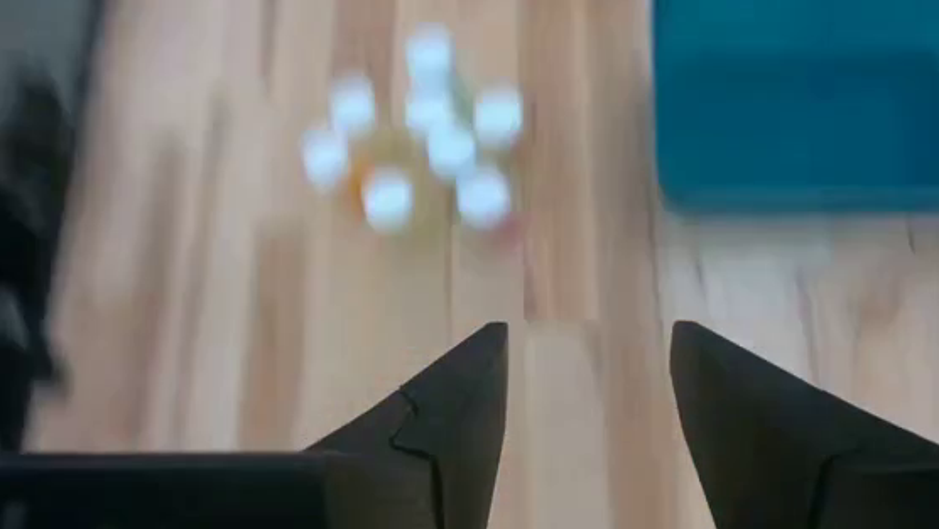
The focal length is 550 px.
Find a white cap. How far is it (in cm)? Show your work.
Position in the image: (389, 186)
Endpoints: (387, 168), (387, 232)
Span in the image = 232 - 168 = 64 px
Actual span ~ 3.4 cm
Distance from the camera = focal length * actual span / span in the image = 550 * 3.4 / 64 = 29.2 cm
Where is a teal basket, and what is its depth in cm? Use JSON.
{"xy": [862, 85], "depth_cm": 33.0}
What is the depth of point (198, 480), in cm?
3.5
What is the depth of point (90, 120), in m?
0.393
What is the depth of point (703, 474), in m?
0.090
